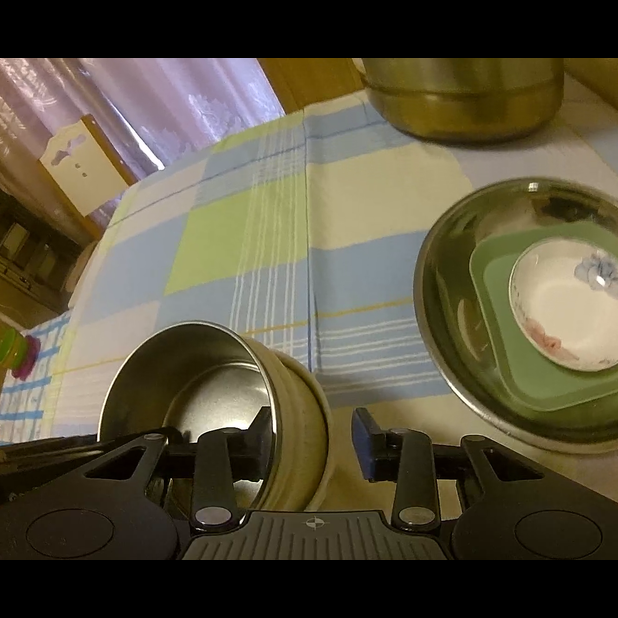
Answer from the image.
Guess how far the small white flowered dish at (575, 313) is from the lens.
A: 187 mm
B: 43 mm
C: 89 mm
A
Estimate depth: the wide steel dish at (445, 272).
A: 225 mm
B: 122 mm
A
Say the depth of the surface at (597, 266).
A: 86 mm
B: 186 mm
B
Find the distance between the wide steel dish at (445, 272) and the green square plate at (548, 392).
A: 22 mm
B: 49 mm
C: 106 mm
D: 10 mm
C
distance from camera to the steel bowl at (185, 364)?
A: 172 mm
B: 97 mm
A
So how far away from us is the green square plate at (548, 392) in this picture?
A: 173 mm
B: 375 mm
A
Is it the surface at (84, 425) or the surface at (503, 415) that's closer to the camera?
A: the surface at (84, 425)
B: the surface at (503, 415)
B
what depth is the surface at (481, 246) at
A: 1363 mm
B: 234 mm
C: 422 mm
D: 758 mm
B
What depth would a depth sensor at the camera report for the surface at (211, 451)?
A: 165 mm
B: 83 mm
B
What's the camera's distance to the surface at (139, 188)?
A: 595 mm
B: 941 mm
A
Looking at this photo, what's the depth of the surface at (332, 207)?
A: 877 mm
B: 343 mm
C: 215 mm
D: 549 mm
B
